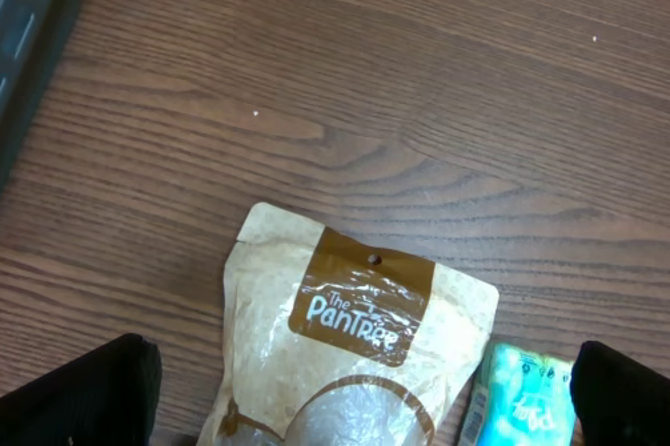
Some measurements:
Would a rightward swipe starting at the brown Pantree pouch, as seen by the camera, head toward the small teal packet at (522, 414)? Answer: yes
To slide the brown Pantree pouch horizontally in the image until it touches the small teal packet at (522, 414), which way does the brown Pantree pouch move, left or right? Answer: right
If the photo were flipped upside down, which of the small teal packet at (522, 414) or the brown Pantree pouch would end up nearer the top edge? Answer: the small teal packet
